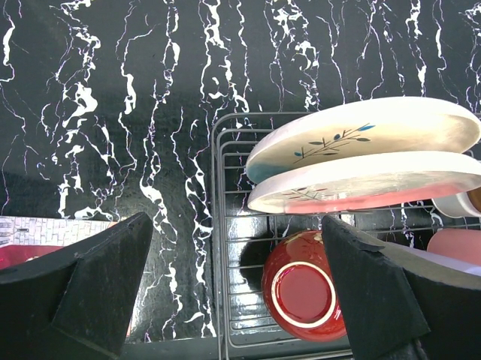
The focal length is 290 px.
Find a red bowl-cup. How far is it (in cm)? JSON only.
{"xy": [301, 300], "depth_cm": 26.7}
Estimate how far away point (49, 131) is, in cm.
34.5
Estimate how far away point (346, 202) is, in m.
0.345
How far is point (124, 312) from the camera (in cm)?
11.3
